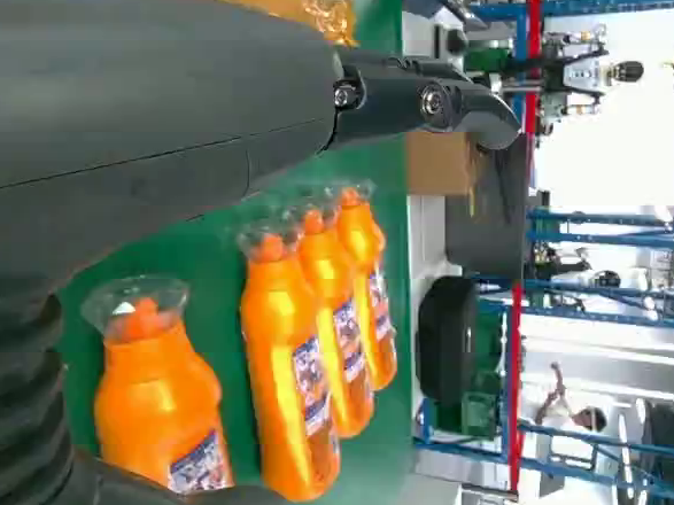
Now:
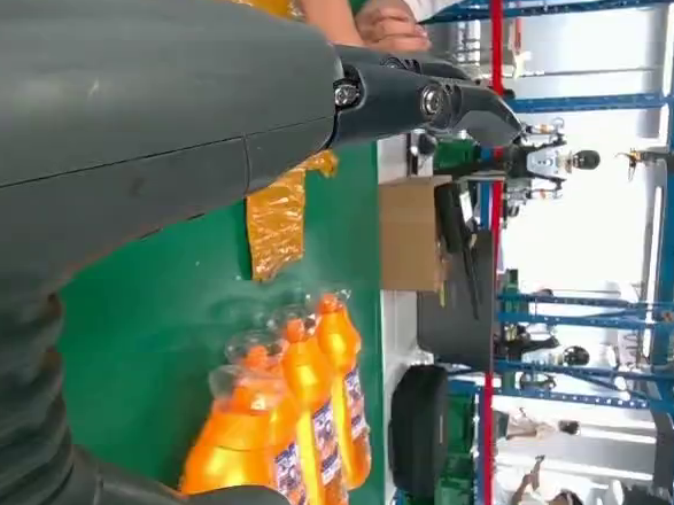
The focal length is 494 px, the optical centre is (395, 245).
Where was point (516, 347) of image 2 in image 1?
[545, 270]
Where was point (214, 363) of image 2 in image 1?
[226, 252]
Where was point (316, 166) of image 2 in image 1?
hidden
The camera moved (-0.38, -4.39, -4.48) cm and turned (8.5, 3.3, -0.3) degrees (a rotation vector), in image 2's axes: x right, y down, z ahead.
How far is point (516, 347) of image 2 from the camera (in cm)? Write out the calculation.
Same point in image 1: (545, 270)
Lens distortion: small
Without the rotation = (545, 270) rotated by (-8.5, -3.3, 0.3) degrees = (517, 344)
Disparity in y = 344 - 347 = -3 px, too small to triangulate
Depth: about 414.2 cm
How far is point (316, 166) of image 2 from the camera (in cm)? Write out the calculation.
Same point in image 1: hidden, so can't triangulate
Depth: about 67.3 cm
